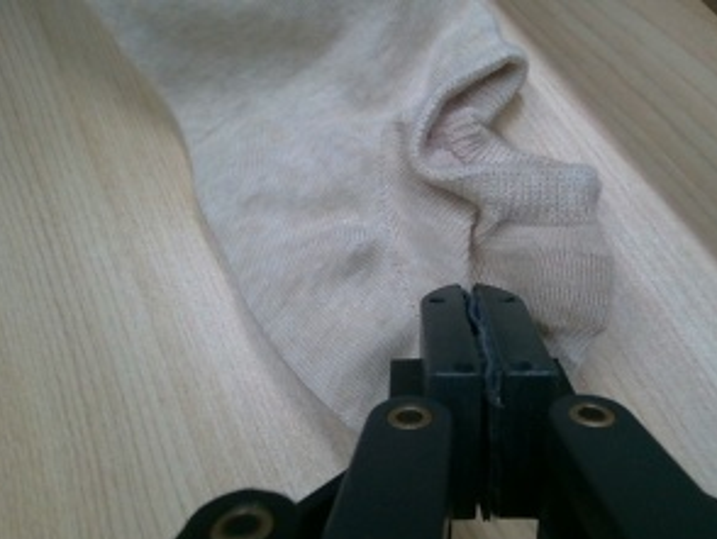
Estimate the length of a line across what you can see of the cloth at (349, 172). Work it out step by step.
Actual span ≈ 8.5 cm
Opposite edges: (217, 241), (520, 85)
Span in the image = sqrt((520 - 217)^2 + (241 - 85)^2) = 341 px
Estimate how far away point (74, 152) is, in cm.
14.7
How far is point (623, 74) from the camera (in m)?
0.136
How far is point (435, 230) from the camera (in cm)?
11.1
